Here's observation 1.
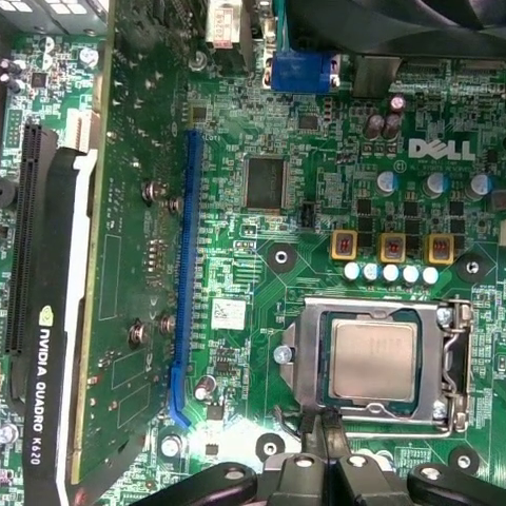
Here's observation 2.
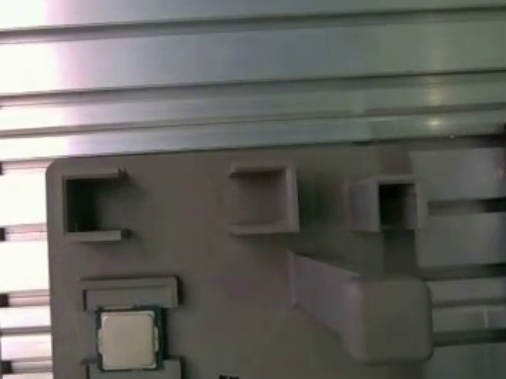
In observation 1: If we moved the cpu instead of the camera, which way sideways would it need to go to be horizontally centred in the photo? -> left
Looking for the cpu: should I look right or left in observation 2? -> left
